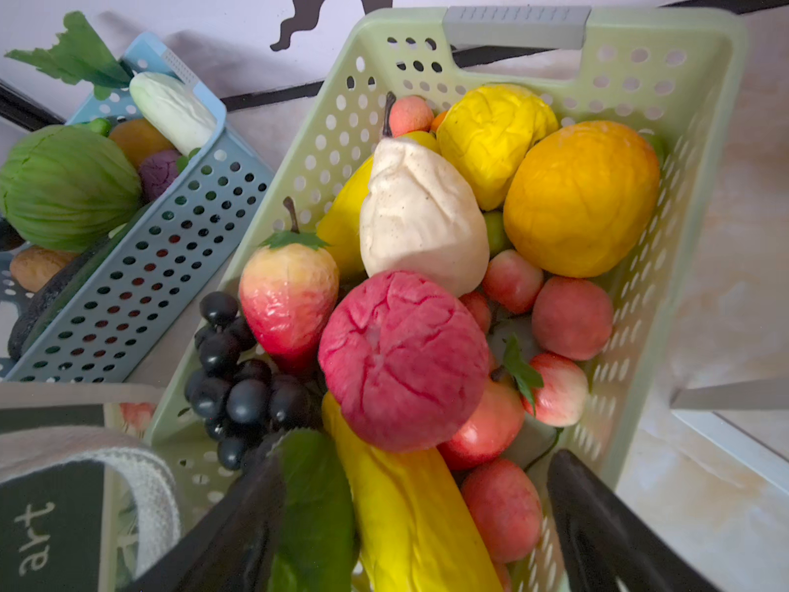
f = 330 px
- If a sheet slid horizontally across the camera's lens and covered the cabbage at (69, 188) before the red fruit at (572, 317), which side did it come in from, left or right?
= left
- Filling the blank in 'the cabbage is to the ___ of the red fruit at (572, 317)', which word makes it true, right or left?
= left
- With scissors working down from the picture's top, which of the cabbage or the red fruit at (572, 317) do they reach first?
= the cabbage
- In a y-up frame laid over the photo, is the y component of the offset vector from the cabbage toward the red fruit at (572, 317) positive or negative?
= negative
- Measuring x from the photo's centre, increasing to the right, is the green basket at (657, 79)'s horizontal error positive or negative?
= positive
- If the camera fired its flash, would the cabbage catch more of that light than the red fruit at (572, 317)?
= no
